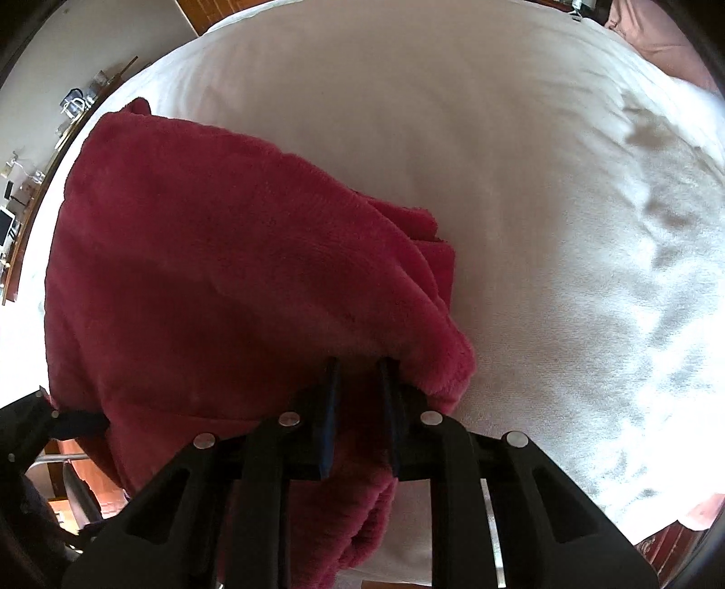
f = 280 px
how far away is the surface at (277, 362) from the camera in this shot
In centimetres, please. Depth: 12.7cm.
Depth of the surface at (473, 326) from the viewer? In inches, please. I'd say 6.1in.
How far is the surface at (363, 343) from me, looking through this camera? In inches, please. Approximately 4.7in.
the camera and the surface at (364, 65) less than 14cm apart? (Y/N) N.
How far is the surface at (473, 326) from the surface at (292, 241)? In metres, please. 0.112m or so.
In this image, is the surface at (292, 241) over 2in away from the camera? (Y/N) Y.
